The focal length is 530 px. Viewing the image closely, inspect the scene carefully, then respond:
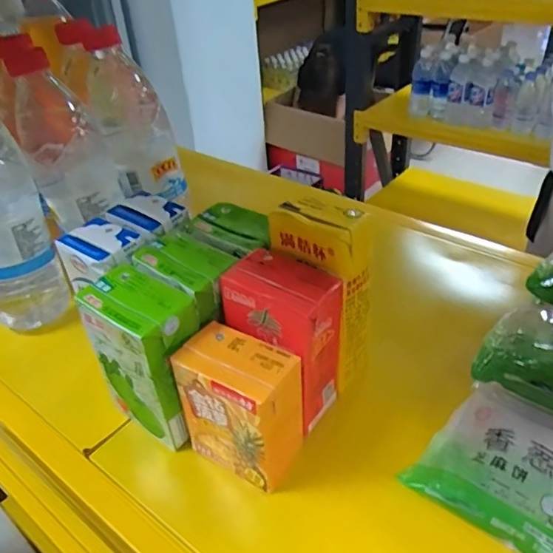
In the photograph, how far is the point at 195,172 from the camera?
2.042 ft

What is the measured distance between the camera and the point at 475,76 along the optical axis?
1.639 metres

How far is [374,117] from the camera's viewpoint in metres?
1.939

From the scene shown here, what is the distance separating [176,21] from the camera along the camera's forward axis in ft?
8.170

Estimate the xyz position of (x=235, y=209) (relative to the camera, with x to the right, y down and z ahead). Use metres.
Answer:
(-0.030, -0.049, 0.383)

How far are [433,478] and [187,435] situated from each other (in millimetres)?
155

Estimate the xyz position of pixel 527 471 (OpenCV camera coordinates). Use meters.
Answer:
(0.137, 0.106, 0.289)

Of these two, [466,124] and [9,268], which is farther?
[466,124]

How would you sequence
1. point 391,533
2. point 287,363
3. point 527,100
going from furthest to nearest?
point 527,100 → point 391,533 → point 287,363

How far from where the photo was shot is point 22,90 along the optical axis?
1.360 feet

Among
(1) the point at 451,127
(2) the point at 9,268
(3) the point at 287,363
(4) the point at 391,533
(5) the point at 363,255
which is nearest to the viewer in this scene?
(3) the point at 287,363

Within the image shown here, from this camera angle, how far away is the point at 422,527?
643 mm

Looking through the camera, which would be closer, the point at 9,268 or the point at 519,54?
the point at 9,268

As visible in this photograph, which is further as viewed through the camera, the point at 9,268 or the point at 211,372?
the point at 9,268

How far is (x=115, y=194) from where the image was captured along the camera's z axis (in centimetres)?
46.4

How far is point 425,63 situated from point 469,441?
1.670 meters

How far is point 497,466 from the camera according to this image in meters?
0.294

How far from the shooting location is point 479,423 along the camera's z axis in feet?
1.060

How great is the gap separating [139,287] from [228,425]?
0.328 ft

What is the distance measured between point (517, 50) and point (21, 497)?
1885 millimetres

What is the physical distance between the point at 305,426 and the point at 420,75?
1676mm

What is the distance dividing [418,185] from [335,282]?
2035 millimetres

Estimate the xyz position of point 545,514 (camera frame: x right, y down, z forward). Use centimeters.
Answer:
(13.9, 12.3, 27.3)
